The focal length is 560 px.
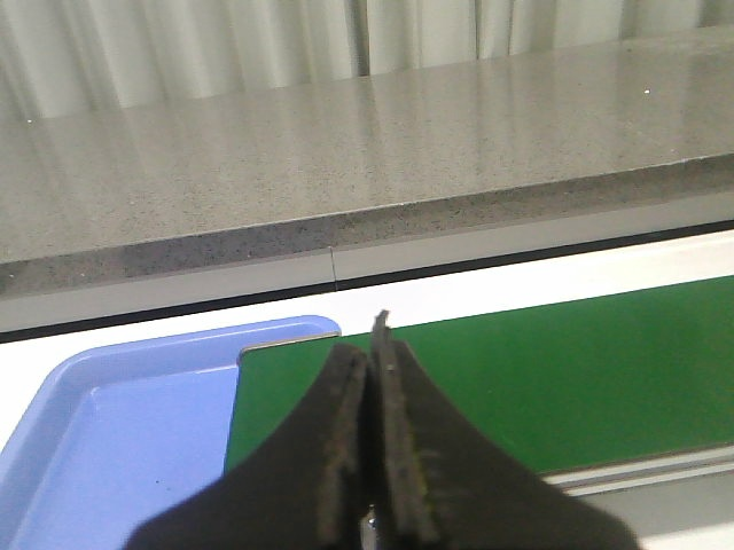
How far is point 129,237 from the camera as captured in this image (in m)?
0.575

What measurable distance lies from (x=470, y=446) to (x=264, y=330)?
1.487 ft

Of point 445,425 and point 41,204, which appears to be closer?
point 445,425

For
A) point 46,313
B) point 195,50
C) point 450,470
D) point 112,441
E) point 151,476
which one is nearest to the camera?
point 450,470

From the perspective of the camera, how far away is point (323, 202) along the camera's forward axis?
0.603 m

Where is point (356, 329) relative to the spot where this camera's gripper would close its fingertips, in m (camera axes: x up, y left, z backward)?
(-0.043, 0.011, -0.435)

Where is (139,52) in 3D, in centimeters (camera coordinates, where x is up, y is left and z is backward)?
(37.7, 43.1, -107.5)

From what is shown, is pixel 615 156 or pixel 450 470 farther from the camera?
pixel 615 156

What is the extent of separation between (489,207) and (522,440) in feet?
1.002

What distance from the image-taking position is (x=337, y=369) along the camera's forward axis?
9.4cm

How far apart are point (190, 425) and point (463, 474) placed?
439mm

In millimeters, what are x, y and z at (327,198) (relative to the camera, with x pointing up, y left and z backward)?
(58, 44, -611)

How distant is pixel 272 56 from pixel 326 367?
1100mm

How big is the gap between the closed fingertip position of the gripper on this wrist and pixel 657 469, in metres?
0.267

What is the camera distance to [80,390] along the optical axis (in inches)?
19.67

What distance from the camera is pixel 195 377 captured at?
0.509m

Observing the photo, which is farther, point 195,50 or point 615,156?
point 195,50

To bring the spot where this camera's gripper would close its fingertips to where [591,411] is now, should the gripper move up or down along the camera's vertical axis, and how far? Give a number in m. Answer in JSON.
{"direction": "down", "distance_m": 0.063}

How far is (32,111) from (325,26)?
58.7cm

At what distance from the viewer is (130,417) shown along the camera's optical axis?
476mm

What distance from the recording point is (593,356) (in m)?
0.382

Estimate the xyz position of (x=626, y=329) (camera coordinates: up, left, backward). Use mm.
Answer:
(-55, -183, -403)

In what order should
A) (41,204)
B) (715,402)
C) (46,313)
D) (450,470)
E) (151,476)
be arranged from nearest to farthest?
(450,470) < (715,402) < (151,476) < (46,313) < (41,204)

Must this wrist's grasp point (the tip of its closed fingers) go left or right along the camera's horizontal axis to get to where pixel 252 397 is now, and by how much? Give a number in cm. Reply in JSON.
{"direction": "left", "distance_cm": 7.7}

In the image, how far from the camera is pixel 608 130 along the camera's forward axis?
2.280 feet

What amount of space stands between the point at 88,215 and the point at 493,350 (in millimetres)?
481

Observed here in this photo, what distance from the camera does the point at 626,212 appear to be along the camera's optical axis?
61.0cm
